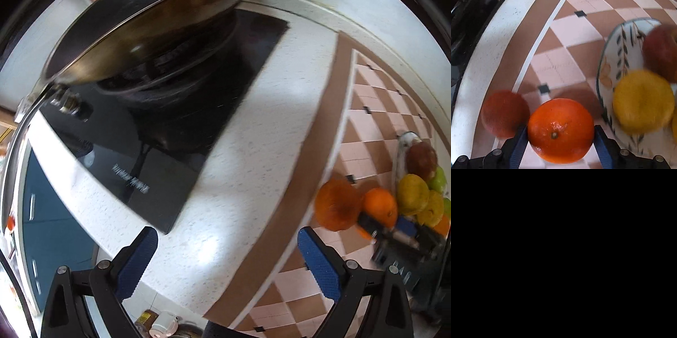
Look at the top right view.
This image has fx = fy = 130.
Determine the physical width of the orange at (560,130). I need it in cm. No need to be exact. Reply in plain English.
From the image, the width of the orange at (560,130) is estimated at 5 cm.

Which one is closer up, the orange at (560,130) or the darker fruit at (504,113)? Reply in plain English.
Weighing the orange at (560,130) against the darker fruit at (504,113) for camera distance, the nearer is the orange.

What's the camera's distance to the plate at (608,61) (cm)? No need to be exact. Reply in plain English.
The depth of the plate at (608,61) is 12 cm.

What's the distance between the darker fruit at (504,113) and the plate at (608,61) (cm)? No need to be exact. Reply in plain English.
Measured point to point, the darker fruit at (504,113) and the plate at (608,61) are 11 cm apart.

